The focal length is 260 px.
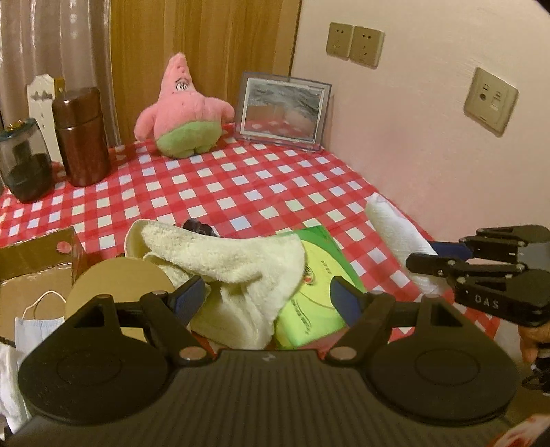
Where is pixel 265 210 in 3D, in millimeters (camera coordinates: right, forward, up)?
(-6, 440, 13)

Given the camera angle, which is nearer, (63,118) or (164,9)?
(63,118)

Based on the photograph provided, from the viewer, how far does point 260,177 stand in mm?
515

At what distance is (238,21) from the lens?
0.510m

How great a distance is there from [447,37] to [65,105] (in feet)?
2.288

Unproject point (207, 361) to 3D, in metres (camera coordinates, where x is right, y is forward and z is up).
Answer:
(-0.016, 0.057, -0.037)

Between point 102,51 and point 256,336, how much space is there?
1.473 meters

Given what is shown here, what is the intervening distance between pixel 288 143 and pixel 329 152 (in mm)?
110

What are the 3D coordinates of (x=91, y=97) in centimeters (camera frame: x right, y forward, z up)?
(-33.7, 36.2, 22.8)

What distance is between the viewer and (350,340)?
0.065 metres

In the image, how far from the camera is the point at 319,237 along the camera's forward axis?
0.288 metres

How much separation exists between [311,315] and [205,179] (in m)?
0.363

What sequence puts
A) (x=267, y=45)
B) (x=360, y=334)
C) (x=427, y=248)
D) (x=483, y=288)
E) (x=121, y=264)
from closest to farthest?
(x=360, y=334)
(x=483, y=288)
(x=121, y=264)
(x=427, y=248)
(x=267, y=45)

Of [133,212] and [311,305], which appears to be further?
[133,212]

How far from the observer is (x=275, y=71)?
66.4 cm

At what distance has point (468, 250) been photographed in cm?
17.8

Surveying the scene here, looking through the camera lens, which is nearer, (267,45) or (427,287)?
(427,287)

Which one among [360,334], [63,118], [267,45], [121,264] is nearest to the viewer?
[360,334]

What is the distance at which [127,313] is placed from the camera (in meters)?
0.083

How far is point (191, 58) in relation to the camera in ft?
1.718

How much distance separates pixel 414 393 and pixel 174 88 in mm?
606

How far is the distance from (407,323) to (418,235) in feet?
0.513

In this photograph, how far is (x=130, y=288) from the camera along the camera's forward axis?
16.0 cm
